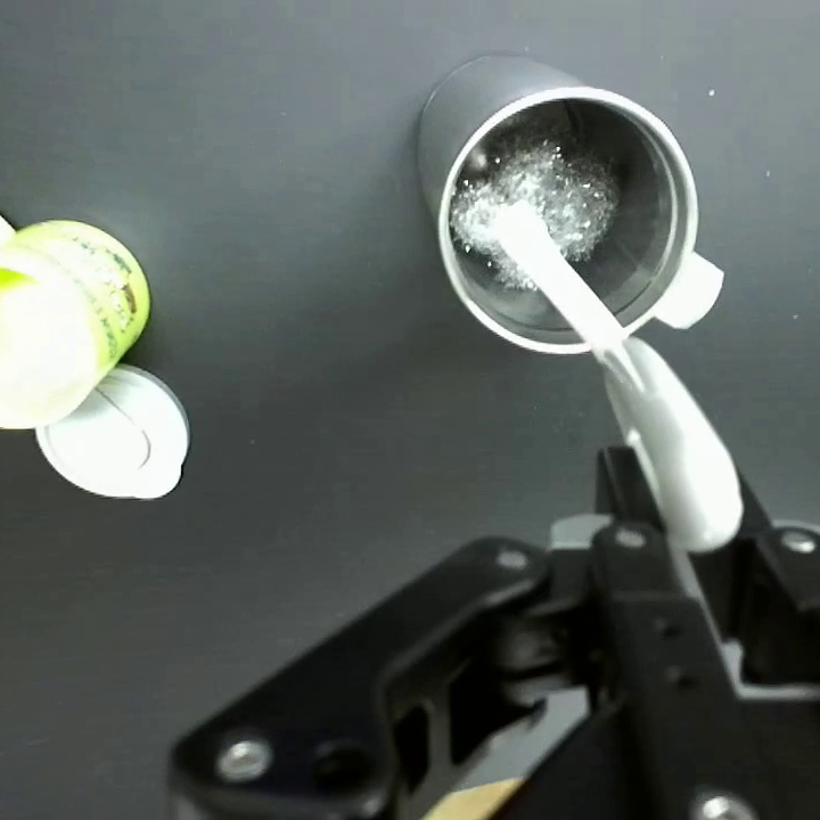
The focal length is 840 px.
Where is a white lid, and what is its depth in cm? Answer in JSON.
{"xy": [125, 440], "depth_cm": 50.6}
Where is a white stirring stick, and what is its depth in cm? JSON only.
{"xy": [686, 445], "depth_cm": 15.1}
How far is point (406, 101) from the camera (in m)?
0.462
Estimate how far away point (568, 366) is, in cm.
53.7
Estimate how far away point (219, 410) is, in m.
0.522
